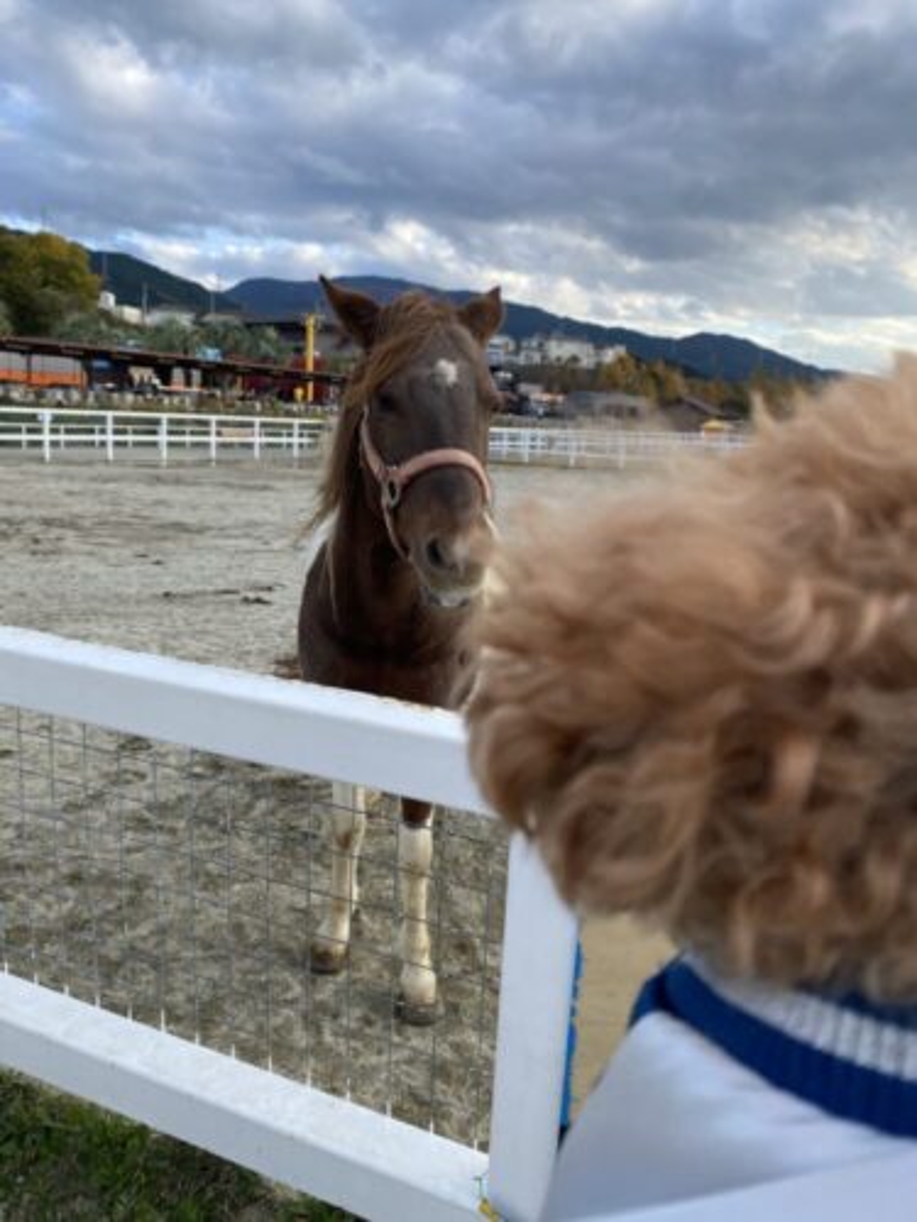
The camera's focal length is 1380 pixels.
1. what is distance of the horse located at (402, 565) to the camera
No need to be exact.
approximately 2.9 metres
